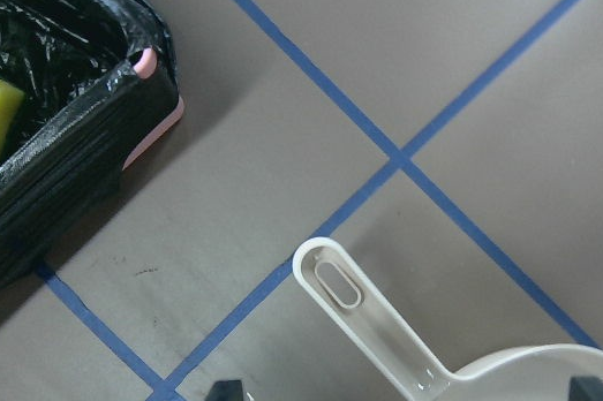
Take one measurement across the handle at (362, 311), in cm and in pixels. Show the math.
True size ≈ 14.6 cm
Endpoints: (302, 244), (436, 395)
Apparent size = √((436 - 302)² + (395 - 244)²) = 202 px
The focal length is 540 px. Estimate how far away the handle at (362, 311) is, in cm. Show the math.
Depth = focal length × true size / apparent size = 540 × 14.6 / 202 = 39.0 cm
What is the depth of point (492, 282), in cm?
39.4
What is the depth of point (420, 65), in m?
0.399
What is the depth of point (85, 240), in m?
0.387
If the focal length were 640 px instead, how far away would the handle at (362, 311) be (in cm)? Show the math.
Depth = focal length × true size / apparent size = 640 × 14.6 / 202 = 46.3 cm
